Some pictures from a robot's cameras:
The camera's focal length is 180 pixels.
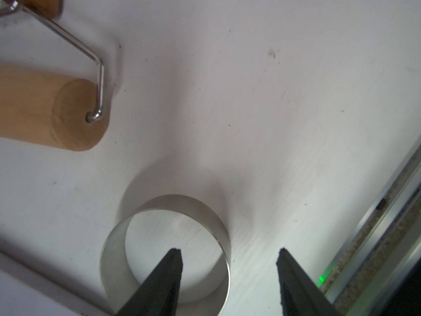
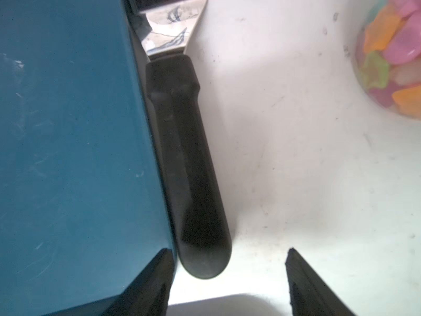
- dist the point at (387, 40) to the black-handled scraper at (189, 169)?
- About 0.129 metres.
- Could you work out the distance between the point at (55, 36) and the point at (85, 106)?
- About 0.053 metres.
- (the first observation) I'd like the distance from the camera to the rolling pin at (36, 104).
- About 0.099 metres.
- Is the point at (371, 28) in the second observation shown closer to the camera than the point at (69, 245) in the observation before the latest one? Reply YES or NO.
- YES.
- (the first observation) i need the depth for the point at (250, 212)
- About 0.123 metres.
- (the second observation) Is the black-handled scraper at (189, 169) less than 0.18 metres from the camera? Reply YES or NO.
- YES.
